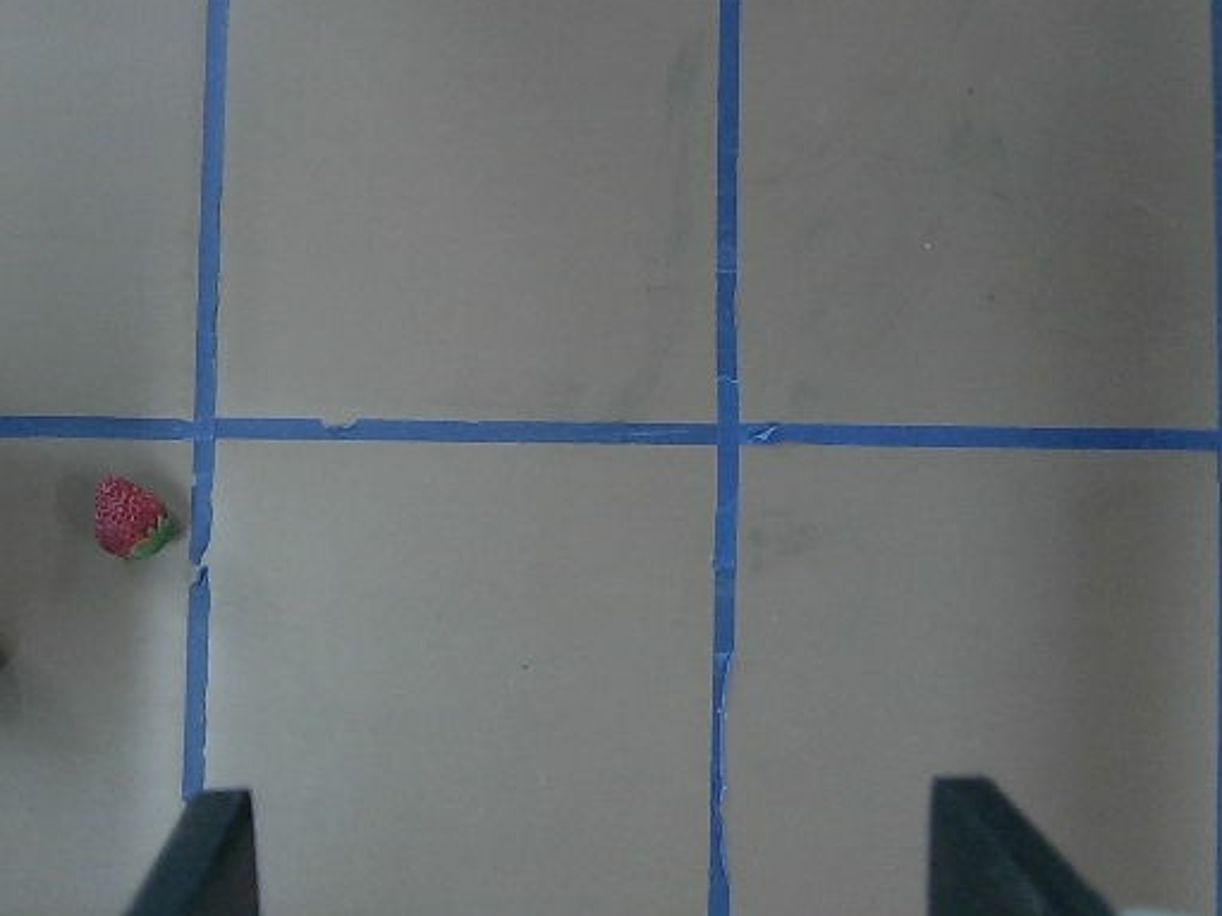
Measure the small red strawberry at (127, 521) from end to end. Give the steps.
Actual size ≈ 3.8 cm
Opposite edges: (96, 490), (157, 551)
Size in the image = √((157 − 96)² + (551 − 490)²) = 86 px
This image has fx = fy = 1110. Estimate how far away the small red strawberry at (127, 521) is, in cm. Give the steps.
Distance from the camera = focal length × actual size ÷ size in the image = 1110 × 3.8 ÷ 86 = 49.0 cm
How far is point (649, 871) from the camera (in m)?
0.51
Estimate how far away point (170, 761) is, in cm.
51.3
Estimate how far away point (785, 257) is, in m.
0.52
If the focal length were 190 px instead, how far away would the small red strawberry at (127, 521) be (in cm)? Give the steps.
Distance from the camera = focal length × actual size ÷ size in the image = 190 × 3.8 ÷ 86 = 8.4 cm
